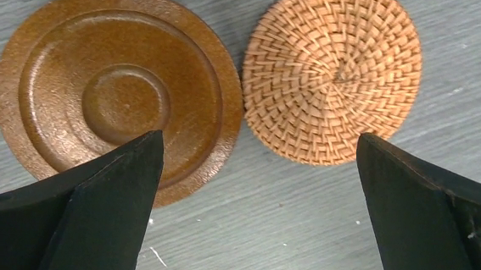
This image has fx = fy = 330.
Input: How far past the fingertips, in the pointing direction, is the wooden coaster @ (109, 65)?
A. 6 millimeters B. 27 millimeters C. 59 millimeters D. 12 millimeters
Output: B
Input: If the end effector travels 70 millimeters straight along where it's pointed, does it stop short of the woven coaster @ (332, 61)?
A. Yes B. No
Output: B
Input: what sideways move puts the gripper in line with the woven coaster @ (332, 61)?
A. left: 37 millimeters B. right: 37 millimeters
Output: B
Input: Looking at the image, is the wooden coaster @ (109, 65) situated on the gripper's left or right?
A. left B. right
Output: A
